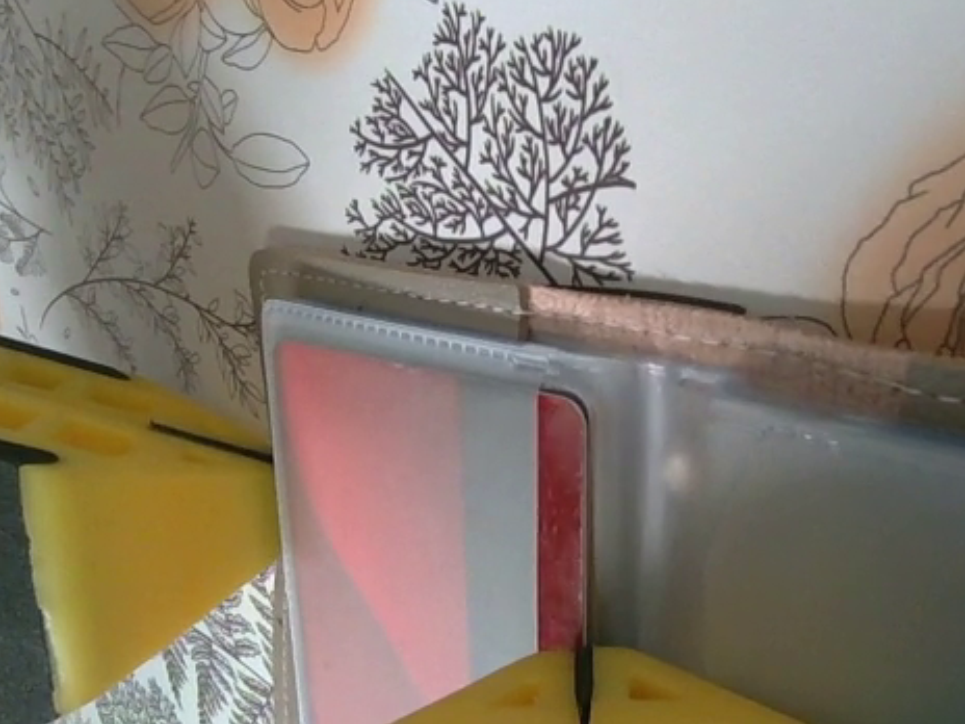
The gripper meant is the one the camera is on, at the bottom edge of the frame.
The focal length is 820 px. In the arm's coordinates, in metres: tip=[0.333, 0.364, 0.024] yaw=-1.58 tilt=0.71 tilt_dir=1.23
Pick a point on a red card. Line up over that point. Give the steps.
Red card: at (562, 508)
Spot straight below the gripper: (628, 656)
Gap right in the image: about -0.003 m
Gap up in the image: about 0.022 m
Image right, in the arm's axes = (cos(yaw), sin(yaw)) = (cos(-1.58), sin(-1.58)) = (-0.009, -1.000)
Image up, in the arm's axes = (-sin(yaw), cos(yaw)) = (1.000, -0.009)
Move = gap right * image right + gap up * image up = -0.003 * (-0.009, -1.000) + 0.022 * (1.000, -0.009) = (0.022, 0.003) m
Target = tip + move = (0.333, 0.364) + (0.022, 0.003) = (0.355, 0.367) m
Distance to move = sqrt(0.022^2 + 0.003^2) = 0.022 m
Lined up before moving (within 0.02 m)? 0.022 >= 0.02, so no
